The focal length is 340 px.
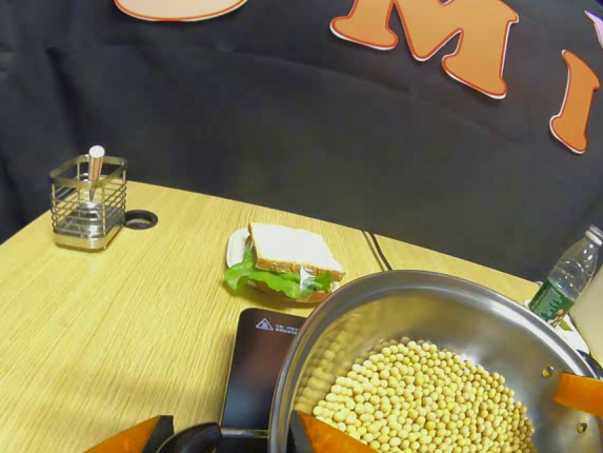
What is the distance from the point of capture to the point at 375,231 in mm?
745

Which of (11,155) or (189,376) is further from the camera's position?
(11,155)

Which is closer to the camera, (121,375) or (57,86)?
(121,375)

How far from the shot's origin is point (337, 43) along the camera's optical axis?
535 mm

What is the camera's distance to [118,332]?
0.245 m

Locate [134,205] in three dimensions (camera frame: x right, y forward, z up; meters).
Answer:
(-0.255, 0.475, 0.042)

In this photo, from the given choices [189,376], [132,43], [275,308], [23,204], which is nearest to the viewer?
[189,376]

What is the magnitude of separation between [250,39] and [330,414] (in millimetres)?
632

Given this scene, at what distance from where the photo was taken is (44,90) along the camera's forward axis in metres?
0.519

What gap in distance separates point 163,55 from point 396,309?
0.615 m

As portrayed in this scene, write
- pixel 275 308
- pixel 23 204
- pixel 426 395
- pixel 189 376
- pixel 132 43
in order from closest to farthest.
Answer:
pixel 426 395
pixel 189 376
pixel 275 308
pixel 132 43
pixel 23 204

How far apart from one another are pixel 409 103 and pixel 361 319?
1.834 ft

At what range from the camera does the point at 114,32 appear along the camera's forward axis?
1.606 feet

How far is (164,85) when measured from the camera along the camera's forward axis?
21.82 inches

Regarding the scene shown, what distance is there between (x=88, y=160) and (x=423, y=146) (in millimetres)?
599

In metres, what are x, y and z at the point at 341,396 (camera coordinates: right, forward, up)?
(0.029, 0.173, -0.110)

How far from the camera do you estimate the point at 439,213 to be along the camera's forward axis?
0.726 m

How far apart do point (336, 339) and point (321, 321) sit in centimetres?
3.2

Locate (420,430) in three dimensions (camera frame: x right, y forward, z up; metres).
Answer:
(0.083, 0.162, -0.133)

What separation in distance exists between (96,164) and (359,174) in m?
0.494

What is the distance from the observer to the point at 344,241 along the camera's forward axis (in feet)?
1.847

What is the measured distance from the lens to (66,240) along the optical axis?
0.317m

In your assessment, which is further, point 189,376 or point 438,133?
point 438,133
